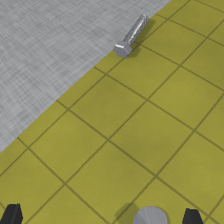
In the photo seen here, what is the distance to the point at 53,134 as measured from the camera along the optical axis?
0.651ft

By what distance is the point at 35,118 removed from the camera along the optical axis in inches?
8.22

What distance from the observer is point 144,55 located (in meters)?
0.23

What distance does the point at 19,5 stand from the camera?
299mm

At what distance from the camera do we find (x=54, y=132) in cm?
19.9

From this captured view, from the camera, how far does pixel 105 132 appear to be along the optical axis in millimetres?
192

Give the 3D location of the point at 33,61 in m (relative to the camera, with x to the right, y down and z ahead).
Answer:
(-0.067, -0.044, 0.243)

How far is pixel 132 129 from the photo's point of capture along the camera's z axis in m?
0.19

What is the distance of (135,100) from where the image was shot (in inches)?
7.99

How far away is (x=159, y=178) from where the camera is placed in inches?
6.67
